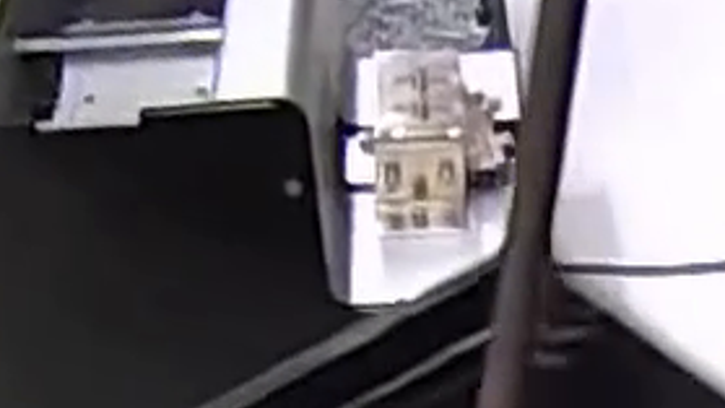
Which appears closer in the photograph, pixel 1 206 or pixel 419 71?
pixel 1 206

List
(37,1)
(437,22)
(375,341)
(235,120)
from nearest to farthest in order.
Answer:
(375,341), (235,120), (37,1), (437,22)

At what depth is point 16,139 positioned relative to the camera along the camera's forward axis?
41.5 cm

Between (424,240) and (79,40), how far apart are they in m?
0.108

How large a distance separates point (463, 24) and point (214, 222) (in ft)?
0.742

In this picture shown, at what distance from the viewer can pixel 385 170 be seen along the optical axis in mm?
478

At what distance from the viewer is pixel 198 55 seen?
0.471 metres

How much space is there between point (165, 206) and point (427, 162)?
0.269 feet

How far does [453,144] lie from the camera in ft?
1.535

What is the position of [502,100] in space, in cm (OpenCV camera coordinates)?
(4.1, -3.1, 50.6)

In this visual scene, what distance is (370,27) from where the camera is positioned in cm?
63.7

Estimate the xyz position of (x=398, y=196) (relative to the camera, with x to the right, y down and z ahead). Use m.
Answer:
(0.010, -0.002, 0.478)

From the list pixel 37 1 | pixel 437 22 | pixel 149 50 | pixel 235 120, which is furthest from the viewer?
pixel 437 22

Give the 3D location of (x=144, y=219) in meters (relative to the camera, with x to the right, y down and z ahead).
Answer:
(-0.054, 0.004, 0.430)

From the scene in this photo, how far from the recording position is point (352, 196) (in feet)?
1.589

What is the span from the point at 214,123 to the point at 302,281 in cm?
5.2

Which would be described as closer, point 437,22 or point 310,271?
point 310,271

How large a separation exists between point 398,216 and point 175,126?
3.44 inches

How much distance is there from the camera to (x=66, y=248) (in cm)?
43.6

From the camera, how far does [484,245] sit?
0.470 meters

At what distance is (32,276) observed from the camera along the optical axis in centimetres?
44.2

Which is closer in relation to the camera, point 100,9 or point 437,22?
point 100,9

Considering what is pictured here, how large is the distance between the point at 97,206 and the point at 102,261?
0.018 metres
